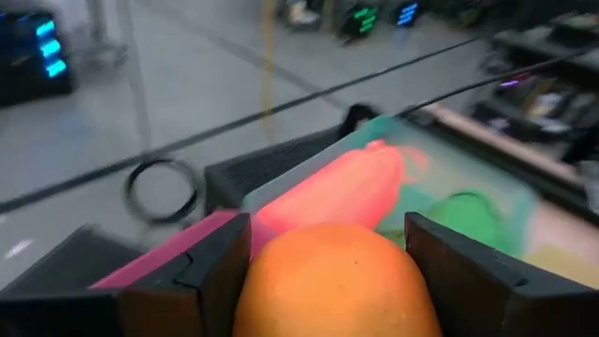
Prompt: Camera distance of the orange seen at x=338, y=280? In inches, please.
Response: 2.9

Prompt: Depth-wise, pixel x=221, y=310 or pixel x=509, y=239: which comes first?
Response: pixel x=221, y=310

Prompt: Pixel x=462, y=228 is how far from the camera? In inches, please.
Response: 8.6

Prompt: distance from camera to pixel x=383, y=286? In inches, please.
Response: 3.0

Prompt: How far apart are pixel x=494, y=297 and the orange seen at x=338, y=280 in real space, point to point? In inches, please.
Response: 1.3

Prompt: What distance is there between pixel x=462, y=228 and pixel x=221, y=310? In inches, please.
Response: 7.8

